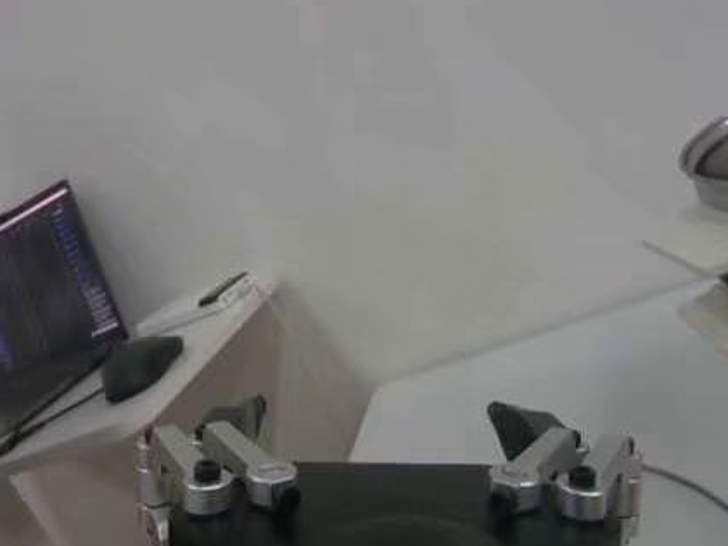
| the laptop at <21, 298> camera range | 36.4 inches |
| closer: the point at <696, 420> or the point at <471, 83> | The point at <696, 420> |
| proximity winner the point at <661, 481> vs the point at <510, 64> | The point at <661, 481> |
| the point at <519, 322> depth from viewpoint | 29.0 inches |
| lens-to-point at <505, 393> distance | 25.2 inches |
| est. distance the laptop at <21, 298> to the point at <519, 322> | 31.0 inches |
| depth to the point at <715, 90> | 24.2 inches |
